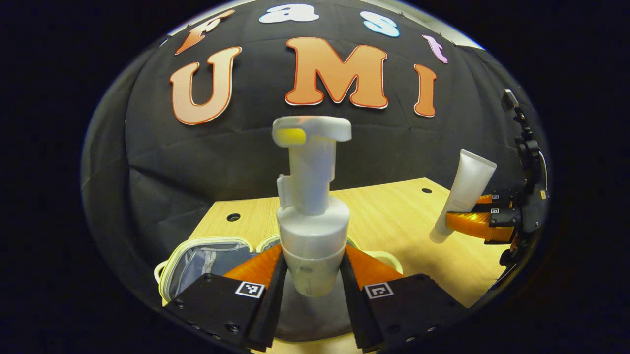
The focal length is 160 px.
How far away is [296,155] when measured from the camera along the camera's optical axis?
0.08 meters

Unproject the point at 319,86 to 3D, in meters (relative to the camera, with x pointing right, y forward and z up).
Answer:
(0.019, 0.438, 0.358)

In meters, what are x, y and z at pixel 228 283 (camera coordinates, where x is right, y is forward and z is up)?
(-0.048, 0.060, -0.066)

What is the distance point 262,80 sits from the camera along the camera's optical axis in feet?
1.29

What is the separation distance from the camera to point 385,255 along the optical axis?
29.3cm

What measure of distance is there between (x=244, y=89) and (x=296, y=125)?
19.92 inches

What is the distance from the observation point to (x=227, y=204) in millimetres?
599

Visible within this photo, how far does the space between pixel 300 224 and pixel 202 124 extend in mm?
579

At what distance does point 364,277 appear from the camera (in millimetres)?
81

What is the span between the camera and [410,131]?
0.59 metres

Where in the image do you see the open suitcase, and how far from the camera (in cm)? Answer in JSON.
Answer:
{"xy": [197, 260], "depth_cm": 26.1}

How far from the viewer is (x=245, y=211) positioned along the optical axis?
56.0 centimetres

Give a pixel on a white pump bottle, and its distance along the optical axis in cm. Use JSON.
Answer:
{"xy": [311, 206], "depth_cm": 8.7}

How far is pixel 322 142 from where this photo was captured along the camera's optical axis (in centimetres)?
7.2

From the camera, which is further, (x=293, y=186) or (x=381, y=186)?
(x=381, y=186)

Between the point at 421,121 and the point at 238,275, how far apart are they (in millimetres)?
836

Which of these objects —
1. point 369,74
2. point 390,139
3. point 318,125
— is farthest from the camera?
point 390,139

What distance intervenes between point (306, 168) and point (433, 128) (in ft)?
2.81

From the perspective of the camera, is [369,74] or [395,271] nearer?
[395,271]
